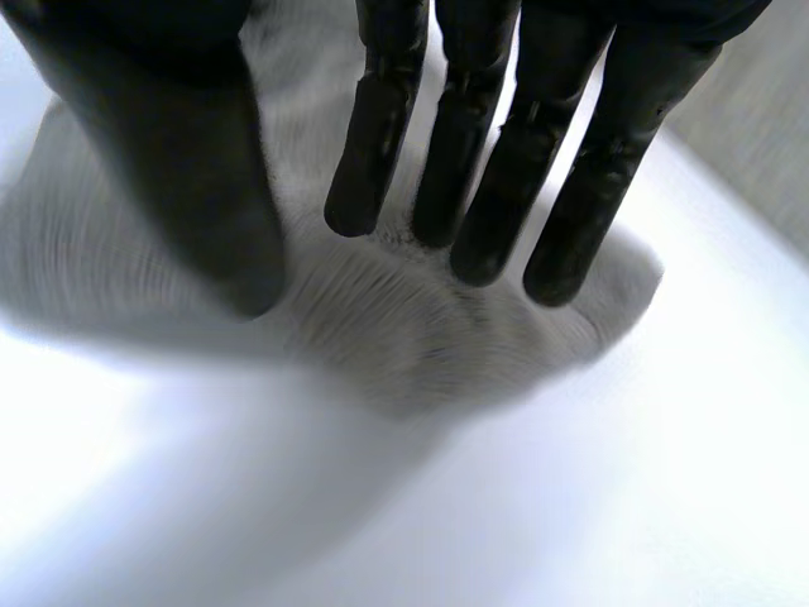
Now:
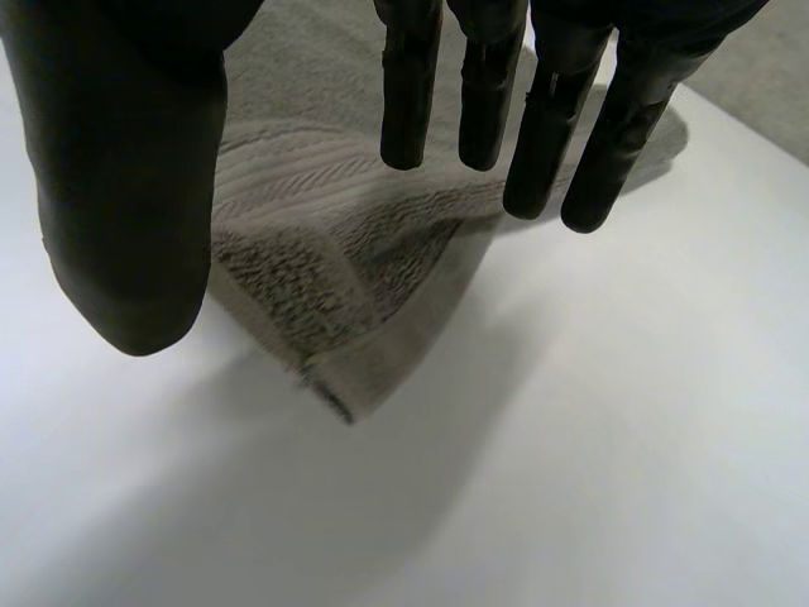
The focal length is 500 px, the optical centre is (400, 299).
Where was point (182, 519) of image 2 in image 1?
out of view
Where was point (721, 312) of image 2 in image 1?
out of view
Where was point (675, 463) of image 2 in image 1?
out of view
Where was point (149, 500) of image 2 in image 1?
out of view
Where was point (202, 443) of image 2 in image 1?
out of view
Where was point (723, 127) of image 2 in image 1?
out of view
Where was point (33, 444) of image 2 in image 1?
out of view
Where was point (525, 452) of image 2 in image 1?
out of view
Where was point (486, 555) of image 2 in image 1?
out of view
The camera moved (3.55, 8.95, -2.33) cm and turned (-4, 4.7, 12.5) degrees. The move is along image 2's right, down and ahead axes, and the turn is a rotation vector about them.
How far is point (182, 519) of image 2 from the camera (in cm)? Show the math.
Same point in image 1: out of view, so can't triangulate
Depth: about 16.0 cm
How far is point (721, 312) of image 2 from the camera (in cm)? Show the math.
Same point in image 1: out of view, so can't triangulate
Depth: about 31.0 cm
